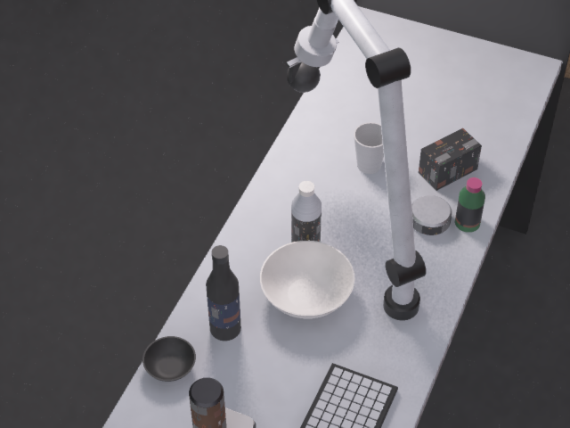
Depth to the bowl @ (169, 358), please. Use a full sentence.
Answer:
From the lens, the bowl @ (169, 358) is about 2.19 m away.
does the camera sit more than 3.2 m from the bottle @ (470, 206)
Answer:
no
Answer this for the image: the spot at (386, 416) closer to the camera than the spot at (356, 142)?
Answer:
yes
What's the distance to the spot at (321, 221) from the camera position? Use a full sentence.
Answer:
The spot at (321, 221) is at a depth of 2.41 m.
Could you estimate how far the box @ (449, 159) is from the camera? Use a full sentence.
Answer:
From where the picture was taken, the box @ (449, 159) is about 2.43 m away.
